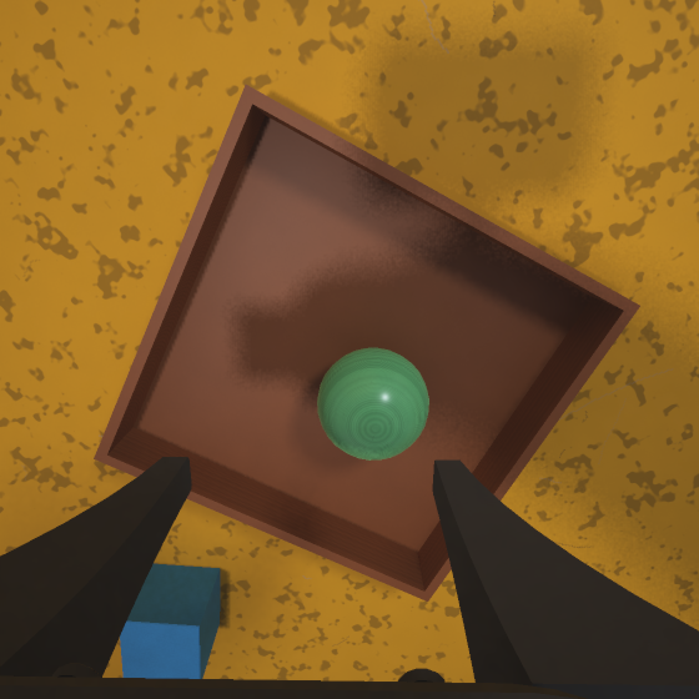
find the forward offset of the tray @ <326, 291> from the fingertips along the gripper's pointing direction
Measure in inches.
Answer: About 4 inches along the axis.
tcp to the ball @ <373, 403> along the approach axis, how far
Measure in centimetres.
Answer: Approx. 5 centimetres.
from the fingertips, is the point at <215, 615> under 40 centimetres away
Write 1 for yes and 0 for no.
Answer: 1
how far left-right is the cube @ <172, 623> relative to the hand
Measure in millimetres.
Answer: 69 millimetres to the left, more or less.
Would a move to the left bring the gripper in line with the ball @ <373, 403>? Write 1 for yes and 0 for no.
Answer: 0
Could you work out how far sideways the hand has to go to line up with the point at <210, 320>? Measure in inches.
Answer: It comes to 2 inches to the left.
